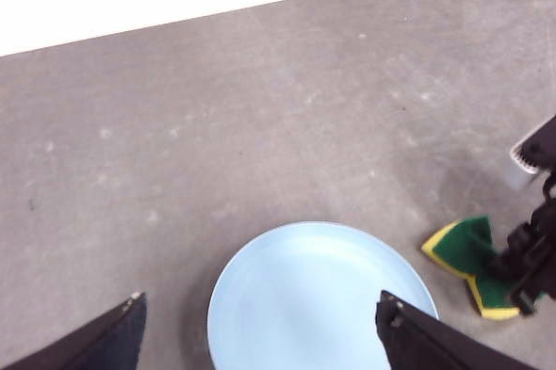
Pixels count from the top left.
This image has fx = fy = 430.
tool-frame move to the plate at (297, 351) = 0.030 metres right, 0.170 metres down, 0.208 metres forward.
